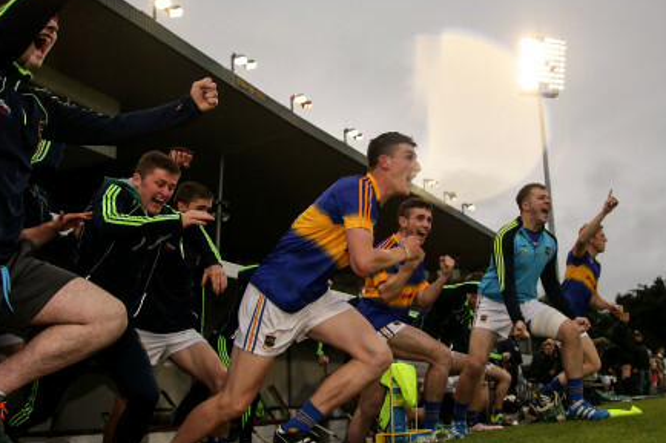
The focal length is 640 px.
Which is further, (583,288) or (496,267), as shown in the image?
(583,288)

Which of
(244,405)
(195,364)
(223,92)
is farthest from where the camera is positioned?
(223,92)

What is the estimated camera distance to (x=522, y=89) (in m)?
30.1

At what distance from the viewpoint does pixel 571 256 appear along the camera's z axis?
8.43 m

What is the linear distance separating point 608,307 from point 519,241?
2.07m

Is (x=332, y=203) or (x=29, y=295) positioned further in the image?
(x=332, y=203)

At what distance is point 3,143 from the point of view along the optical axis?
8.17 feet

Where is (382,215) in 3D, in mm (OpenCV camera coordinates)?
(2120, -259, 27806)

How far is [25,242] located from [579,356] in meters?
5.74

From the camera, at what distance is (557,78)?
31799 mm

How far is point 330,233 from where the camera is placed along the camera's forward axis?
423 centimetres

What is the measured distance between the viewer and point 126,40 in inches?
569

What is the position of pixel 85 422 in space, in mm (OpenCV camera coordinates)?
(-2910, 2365, 7281)

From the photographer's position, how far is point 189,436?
12.5ft

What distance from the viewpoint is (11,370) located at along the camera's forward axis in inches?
98.8

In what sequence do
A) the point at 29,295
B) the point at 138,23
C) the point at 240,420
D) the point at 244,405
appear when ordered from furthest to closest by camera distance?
1. the point at 138,23
2. the point at 240,420
3. the point at 244,405
4. the point at 29,295

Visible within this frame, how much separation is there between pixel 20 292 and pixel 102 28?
1280 cm

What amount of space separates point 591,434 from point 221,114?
14.8 meters

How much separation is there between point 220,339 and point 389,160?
9.39 feet

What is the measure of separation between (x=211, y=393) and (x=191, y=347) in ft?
1.56

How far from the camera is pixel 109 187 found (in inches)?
169

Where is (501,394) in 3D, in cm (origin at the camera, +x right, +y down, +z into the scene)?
(256, 266, 999)

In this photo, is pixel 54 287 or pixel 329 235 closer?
pixel 54 287
